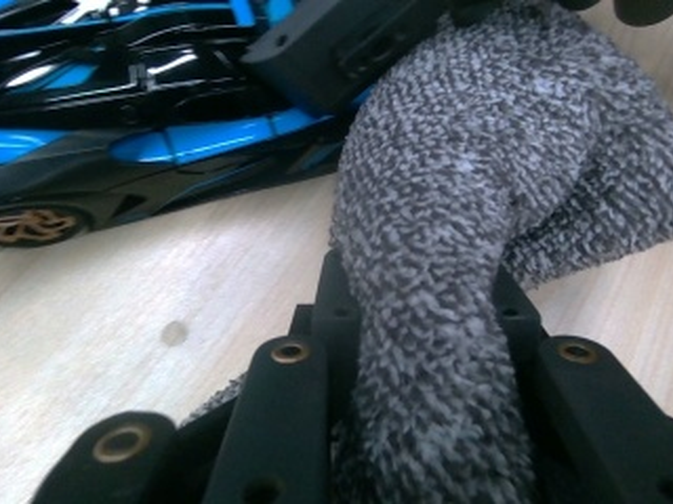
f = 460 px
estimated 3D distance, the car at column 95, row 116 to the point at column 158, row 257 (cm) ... 3.8
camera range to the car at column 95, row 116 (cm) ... 10.4
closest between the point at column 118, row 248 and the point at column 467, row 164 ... point at column 467, row 164
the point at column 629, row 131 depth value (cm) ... 7.6
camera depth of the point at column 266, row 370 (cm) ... 6.8
